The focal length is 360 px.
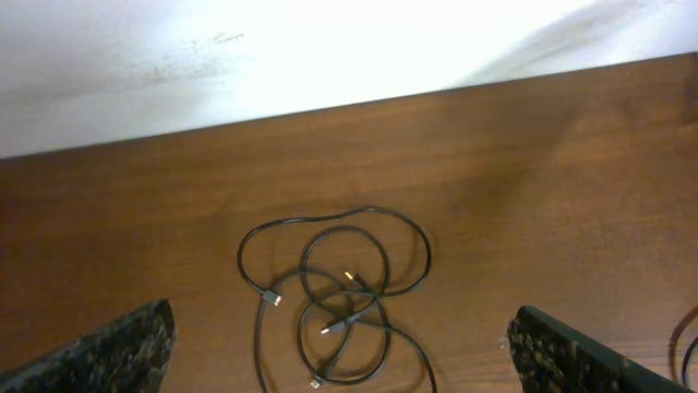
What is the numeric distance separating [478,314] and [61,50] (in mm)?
602

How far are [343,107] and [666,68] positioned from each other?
50.1 cm

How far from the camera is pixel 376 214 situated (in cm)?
51.0

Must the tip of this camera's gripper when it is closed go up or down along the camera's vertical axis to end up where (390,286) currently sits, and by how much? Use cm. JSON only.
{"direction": "down", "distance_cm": 8.7}

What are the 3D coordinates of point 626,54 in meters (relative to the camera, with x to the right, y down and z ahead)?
(0.416, -0.215, 0.527)

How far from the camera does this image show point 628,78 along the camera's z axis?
0.539m

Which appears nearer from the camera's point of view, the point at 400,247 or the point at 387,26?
the point at 387,26

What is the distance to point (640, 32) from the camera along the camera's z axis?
1.592ft

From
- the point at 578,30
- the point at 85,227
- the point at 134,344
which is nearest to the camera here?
the point at 134,344

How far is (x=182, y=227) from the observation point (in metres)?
0.534

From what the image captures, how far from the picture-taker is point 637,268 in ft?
1.485

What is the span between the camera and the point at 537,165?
51.0 cm

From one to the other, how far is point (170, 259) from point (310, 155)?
10.16 inches

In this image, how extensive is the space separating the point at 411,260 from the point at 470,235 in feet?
0.291

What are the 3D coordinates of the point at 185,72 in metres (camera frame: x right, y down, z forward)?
(-0.217, -0.165, 0.466)

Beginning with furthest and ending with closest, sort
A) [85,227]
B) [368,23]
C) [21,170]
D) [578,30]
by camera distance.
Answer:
[21,170] → [85,227] → [578,30] → [368,23]

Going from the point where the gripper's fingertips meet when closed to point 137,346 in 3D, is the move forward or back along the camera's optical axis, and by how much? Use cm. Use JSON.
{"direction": "back", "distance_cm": 1.8}

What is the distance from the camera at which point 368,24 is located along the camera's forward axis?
423 mm

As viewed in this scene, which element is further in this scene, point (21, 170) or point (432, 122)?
point (21, 170)

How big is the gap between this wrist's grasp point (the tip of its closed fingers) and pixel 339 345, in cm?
39.8

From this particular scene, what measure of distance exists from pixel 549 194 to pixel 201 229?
0.507m

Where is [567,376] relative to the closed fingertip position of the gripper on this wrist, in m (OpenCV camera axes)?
(0.048, 0.005, -0.020)

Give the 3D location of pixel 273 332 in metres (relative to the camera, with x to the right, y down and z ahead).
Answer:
(-0.103, 0.181, 0.472)

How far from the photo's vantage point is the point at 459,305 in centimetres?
46.0

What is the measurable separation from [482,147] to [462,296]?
0.218m

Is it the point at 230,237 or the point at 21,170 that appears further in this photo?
the point at 21,170

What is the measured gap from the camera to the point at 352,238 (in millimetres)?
503
